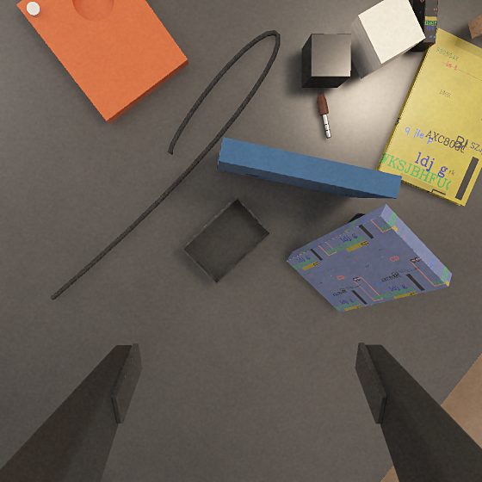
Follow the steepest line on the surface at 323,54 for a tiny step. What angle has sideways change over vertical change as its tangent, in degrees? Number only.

90

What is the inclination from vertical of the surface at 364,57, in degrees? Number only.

0

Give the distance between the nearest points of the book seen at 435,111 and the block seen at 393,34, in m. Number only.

0.028

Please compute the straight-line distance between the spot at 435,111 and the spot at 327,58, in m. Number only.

0.166

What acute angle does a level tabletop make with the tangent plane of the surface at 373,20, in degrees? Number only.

0

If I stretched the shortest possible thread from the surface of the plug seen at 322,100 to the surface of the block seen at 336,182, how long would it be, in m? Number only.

0.043

